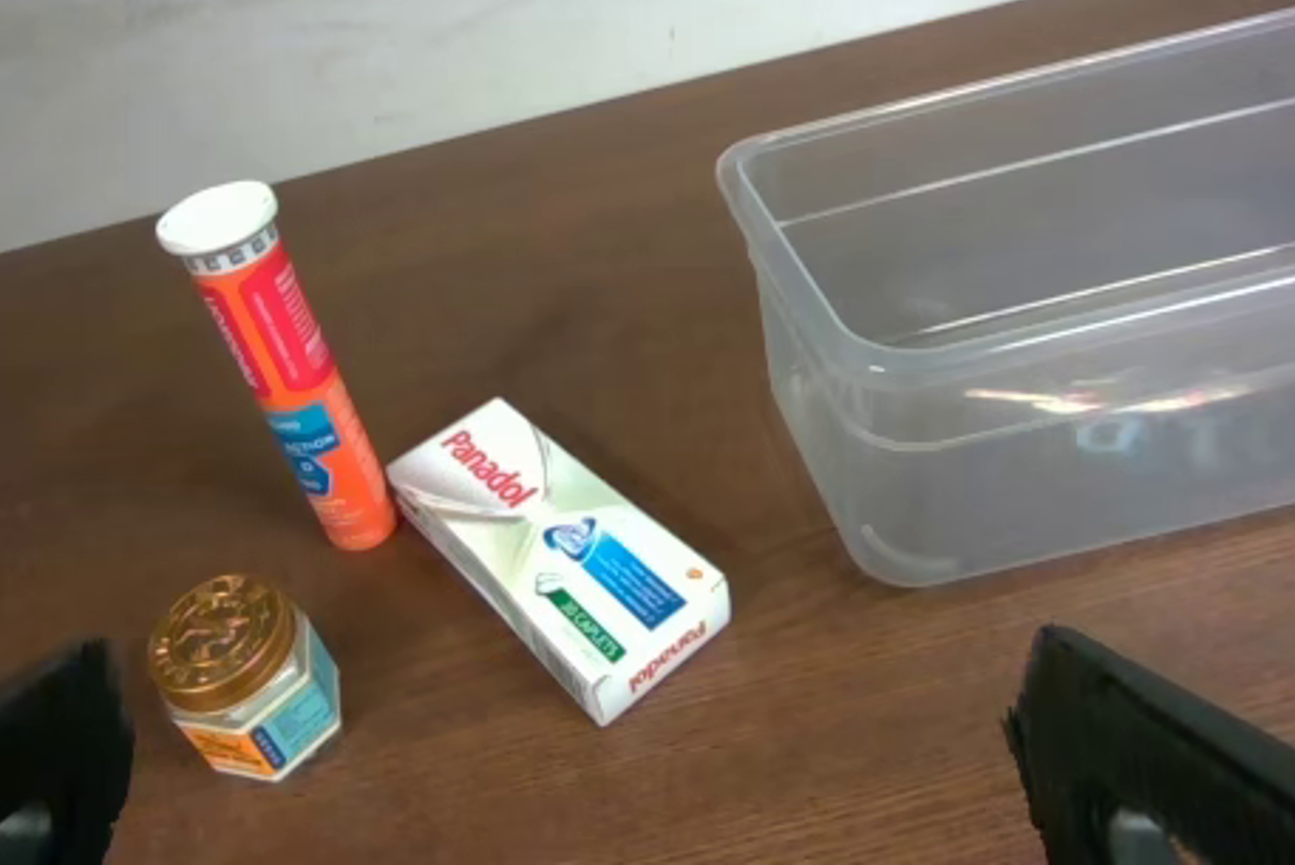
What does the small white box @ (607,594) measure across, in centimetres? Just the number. 5
